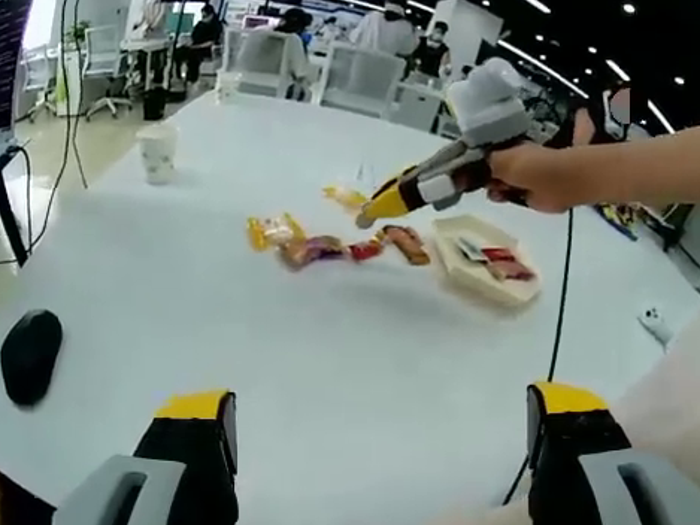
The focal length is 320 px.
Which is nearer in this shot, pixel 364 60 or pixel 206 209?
pixel 206 209

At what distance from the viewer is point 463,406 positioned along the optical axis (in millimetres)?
285

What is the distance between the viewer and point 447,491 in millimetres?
211

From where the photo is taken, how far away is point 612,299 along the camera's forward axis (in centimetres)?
54.1

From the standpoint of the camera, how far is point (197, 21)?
2.834 metres

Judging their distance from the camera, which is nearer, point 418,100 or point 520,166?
point 520,166

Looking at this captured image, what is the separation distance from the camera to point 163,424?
79 mm

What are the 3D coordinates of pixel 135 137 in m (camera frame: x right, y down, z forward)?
(-1.926, -1.048, 2.158)

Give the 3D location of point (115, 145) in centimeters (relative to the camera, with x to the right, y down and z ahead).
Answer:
(-201.2, -93.7, 199.6)

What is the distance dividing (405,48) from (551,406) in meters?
2.569

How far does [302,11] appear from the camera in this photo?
1.537 meters

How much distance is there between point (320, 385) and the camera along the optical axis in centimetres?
27.4

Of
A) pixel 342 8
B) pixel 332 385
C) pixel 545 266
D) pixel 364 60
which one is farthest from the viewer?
pixel 342 8

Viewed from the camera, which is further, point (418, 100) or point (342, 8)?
point (342, 8)

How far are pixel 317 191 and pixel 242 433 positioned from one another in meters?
0.419

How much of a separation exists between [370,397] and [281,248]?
0.705 ft

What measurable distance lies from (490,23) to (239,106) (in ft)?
19.240

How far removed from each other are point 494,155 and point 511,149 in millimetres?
18

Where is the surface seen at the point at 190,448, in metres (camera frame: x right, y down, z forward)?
(-0.046, 0.053, 0.070)

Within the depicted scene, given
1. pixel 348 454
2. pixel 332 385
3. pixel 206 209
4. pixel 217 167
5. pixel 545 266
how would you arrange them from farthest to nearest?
pixel 545 266 → pixel 217 167 → pixel 206 209 → pixel 332 385 → pixel 348 454

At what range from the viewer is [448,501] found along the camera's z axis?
203mm

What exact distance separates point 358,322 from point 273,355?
103mm

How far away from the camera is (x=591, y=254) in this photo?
2.294ft
